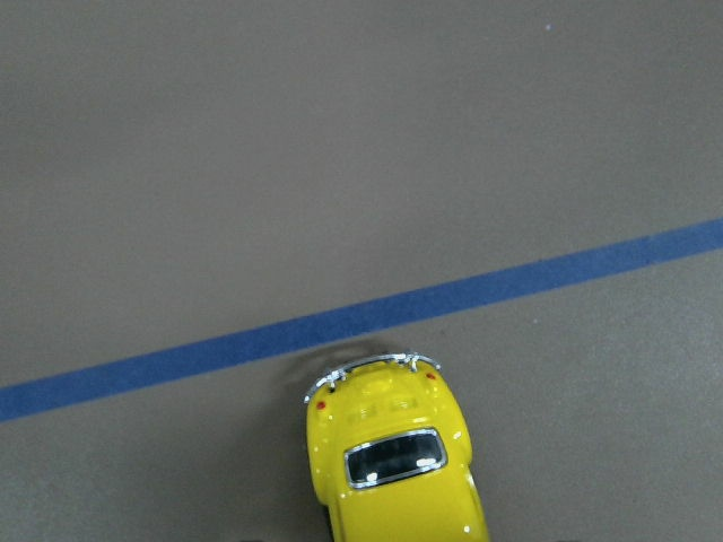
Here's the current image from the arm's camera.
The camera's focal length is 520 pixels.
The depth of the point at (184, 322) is 0.170 meters.
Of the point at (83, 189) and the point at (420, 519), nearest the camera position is the point at (420, 519).
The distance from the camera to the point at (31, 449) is 0.165 meters.
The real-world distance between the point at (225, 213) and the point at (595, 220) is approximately 0.127 meters.
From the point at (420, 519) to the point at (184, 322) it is 0.095 meters.
